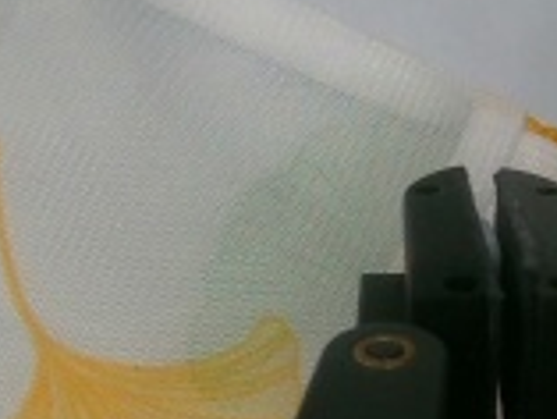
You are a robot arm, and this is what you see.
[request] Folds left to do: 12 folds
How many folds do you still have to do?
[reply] 12 folds
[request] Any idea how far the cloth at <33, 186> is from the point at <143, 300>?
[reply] I'd say 2.3 cm.
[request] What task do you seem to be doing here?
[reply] Handling a piece of fabric
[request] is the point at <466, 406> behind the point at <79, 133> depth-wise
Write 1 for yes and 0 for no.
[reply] 0
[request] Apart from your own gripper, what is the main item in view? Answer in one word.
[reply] Cloth
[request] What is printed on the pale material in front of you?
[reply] It has a yellow, fan-shaped leaf-like design with fine lines and a faint greenish shape.
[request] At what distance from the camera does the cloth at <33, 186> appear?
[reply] It's roughly 11.8 cm from the lens.
